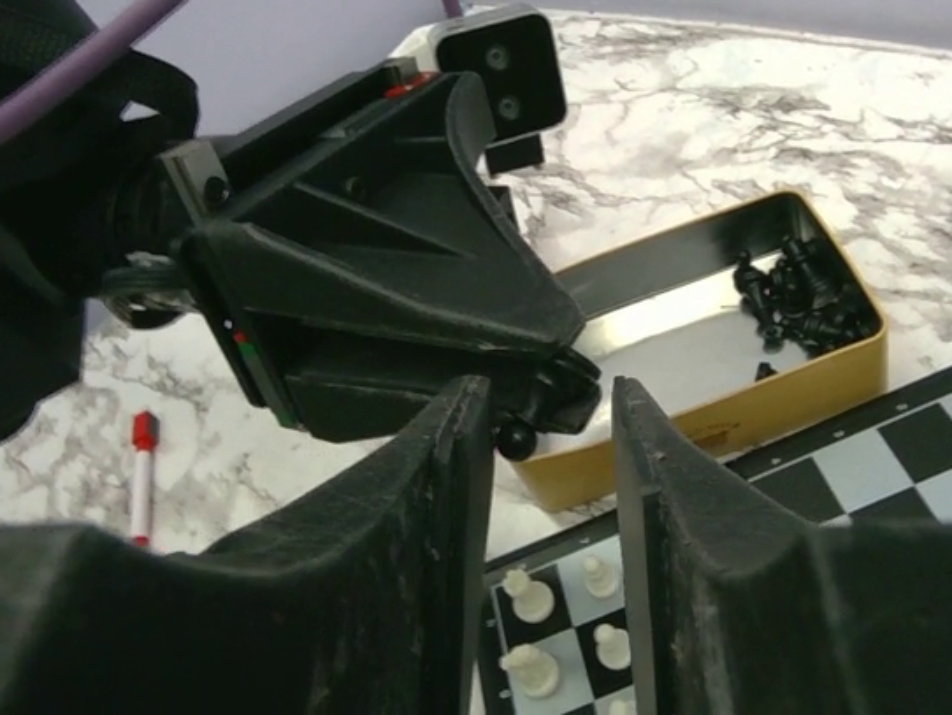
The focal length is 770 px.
(1) Suppose you drive the end effector forward by 6.2 cm. Would you still come up short of the board near (905,459)?
Solution: yes
(2) What direction, left or right, puts the gripper in line with the board near (905,459)?
Solution: right
